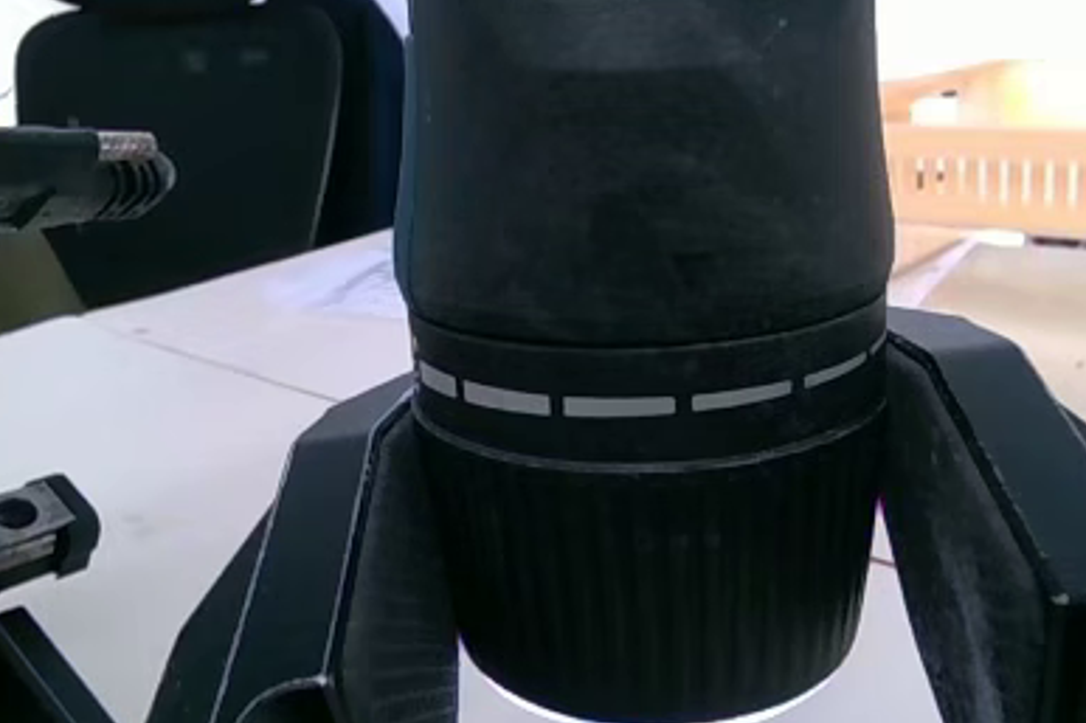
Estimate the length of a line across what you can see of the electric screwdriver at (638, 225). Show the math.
Real size ≈ 3.5 cm
Opposite edges: (400, 229), (889, 222)
Size in the image = √((889 - 400)² + (229 - 222)²) = 489 px
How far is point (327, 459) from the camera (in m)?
0.08
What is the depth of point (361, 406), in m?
0.09
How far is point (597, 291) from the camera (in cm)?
7.2
